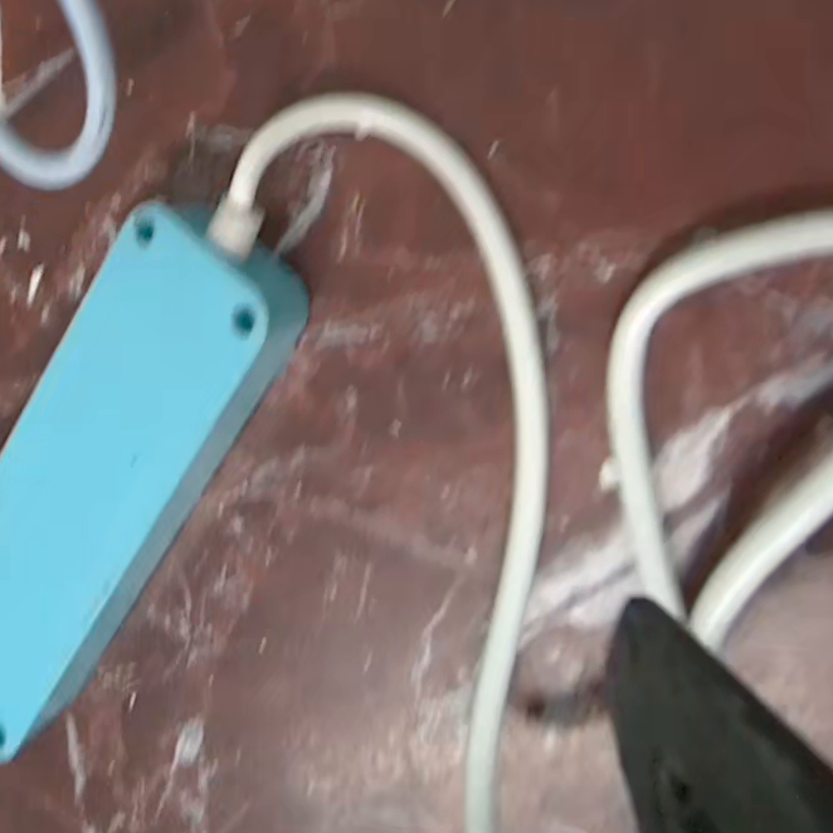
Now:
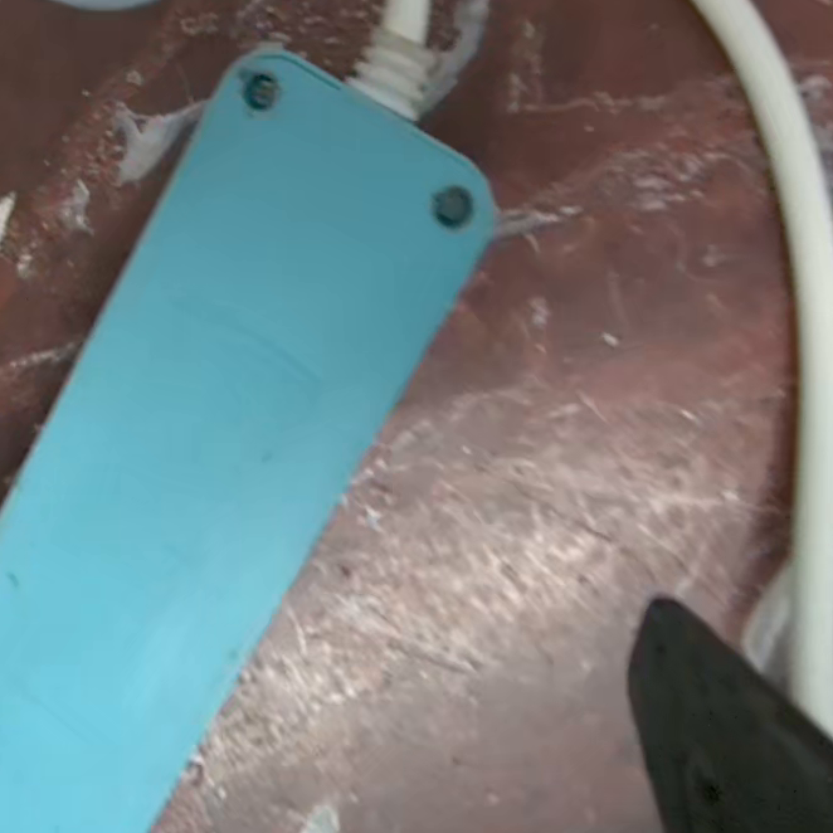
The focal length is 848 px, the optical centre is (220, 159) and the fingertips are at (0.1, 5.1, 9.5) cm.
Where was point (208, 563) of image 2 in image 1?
[94, 537]
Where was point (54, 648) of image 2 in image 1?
[13, 563]
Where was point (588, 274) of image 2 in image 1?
[384, 377]
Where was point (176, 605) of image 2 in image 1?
[74, 558]
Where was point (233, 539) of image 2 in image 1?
[110, 523]
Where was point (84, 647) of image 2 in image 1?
[29, 566]
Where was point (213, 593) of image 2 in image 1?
[96, 555]
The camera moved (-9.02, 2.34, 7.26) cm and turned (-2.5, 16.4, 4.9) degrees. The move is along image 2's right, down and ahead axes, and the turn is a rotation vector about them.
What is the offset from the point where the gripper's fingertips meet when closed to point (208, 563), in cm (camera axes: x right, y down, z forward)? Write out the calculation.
In image 1: (94, 537)
Lens distortion: small
With the camera's turn undone = (94, 537) rotated by (2.5, -16.4, -4.9) degrees = (-132, 543)
Disparity in x = -132 − 208 = -340 px
Pixels from centre = -132 − 220 = -352 px
Depth = (focal length × move right − pixels from centre × move ahead) ÷ disparity = (848 × (-9.02) − (-352) × 7.26) ÷ (-340) = (-7648.96 − (-2555.52)) ÷ (-340) = -5093.44 ÷ (-340) = 15.0 cm
Right of the camera ≈ -0.2 cm
Down from the camera ≈ 6.7 cm
Offset = (right, down, depth) − fingertips = (-0.2, 6.7, 15.0) − (0.1, 5.1, 9.5) = (-0.3, 1.6, 5.5) cm
Is that point where the fingertips would close? no
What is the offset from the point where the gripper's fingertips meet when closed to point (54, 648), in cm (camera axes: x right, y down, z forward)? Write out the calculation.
In image 1: (13, 563)
Lens distortion: small
With the camera's turn undone = (13, 563) rotated by (2.5, -16.4, -4.9) degrees = (-224, 590)
Disparity in x = -224 − 54 = -278 px
Pixels from centre = -224 − 220 = -444 px
Depth = (focal length × move right − pixels from centre × move ahead) ÷ disparity = (848 × (-9.02) − (-444) × 7.26) ÷ (-278) = (-7648.96 − (-3223.44)) ÷ (-278) = -4425.52 ÷ (-278) = 15.9 cm
Right of the camera ≈ -3.1 cm
Down from the camera ≈ 8.6 cm
Offset = (right, down, depth) − fingertips = (-3.1, 8.6, 15.9) − (0.1, 5.1, 9.5) = (-3.2, 3.5, 6.4) cm
Is that point where the fingertips would close? no
